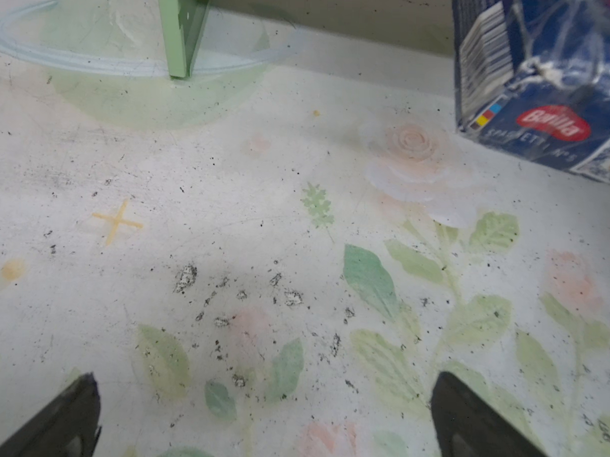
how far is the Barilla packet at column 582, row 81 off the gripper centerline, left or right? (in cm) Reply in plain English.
Lining my fingers up with the Barilla packet at column 582, row 81 takes a sideways move of 9.8 cm to the right.
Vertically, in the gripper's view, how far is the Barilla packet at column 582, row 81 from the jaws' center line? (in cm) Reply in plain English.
Measured in the wrist cam image, the Barilla packet at column 582, row 81's vertical distance from the end effector's aim line is 7.3 cm up.
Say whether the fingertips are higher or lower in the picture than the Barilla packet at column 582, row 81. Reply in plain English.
The fingertips are lower in the picture.
